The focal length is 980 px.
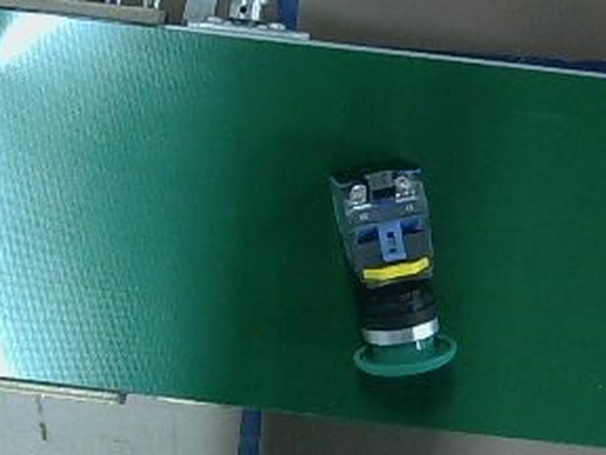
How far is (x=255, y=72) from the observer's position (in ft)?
1.247

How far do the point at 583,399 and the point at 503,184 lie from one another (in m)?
0.096

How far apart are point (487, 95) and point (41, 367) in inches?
8.19

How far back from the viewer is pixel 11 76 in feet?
1.214

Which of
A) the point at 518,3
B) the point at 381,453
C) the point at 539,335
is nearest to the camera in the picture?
the point at 539,335

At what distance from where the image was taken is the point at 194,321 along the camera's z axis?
39.5 cm

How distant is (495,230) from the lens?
401mm

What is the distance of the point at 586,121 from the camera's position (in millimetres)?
397

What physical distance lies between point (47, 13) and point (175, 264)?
0.362ft

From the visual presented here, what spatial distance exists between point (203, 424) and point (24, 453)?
0.300 feet

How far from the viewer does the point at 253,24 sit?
1.336 ft

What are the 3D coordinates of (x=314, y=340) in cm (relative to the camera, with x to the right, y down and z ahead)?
(0.4, 4.6, 40.2)

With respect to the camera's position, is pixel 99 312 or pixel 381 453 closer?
pixel 99 312

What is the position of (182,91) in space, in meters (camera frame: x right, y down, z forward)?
(-0.047, -0.053, 0.378)

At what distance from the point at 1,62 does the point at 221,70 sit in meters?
0.086

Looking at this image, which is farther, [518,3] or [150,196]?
[518,3]

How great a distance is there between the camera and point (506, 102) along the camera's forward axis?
39.2 cm

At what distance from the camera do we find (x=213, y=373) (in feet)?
1.312

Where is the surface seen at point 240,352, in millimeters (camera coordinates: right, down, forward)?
(-25, 51, 399)

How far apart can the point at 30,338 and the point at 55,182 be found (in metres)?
0.066

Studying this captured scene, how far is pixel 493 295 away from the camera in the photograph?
1.332 ft

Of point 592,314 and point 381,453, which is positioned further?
point 381,453

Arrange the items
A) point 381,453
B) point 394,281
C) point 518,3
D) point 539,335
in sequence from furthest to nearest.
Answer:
point 381,453 > point 518,3 > point 539,335 > point 394,281
